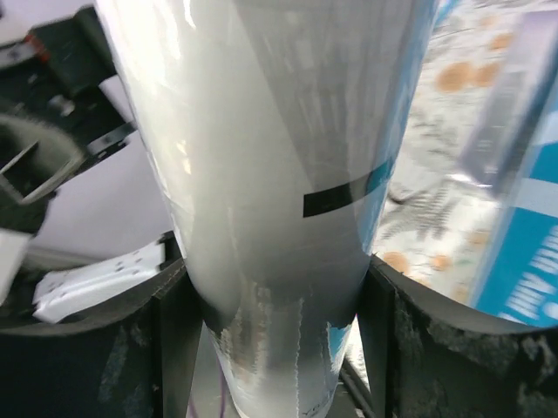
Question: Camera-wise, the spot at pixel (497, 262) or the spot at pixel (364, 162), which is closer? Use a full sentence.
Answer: Between the spot at pixel (364, 162) and the spot at pixel (497, 262), the nearer to the camera turns out to be the spot at pixel (364, 162).

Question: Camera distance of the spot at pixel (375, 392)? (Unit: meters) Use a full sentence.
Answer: The scene depth at the spot at pixel (375, 392) is 0.112 m.

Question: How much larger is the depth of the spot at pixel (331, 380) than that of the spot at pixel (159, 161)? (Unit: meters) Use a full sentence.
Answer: The spot at pixel (331, 380) is farther from the camera than the spot at pixel (159, 161) by 0.066 m.

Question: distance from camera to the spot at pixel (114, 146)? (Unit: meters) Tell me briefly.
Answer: The depth of the spot at pixel (114, 146) is 0.283 m.

